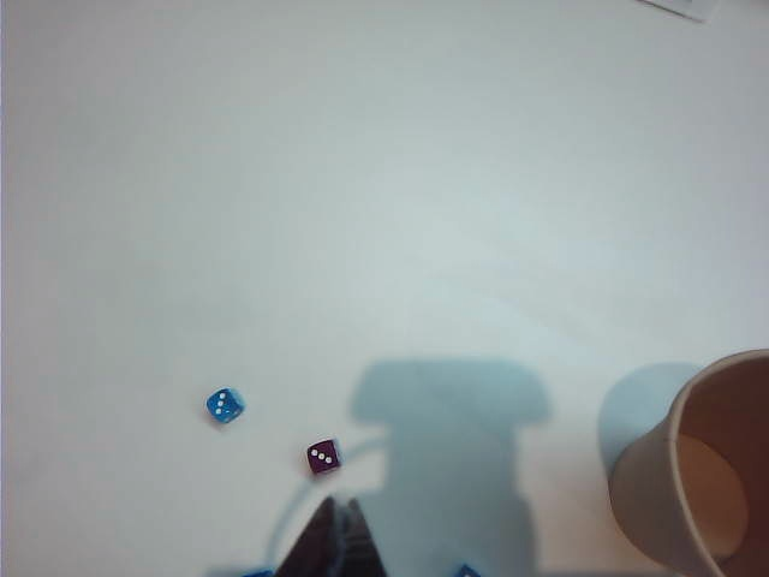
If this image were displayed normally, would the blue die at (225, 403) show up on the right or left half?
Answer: left
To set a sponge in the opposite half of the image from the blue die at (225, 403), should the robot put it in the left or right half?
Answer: right
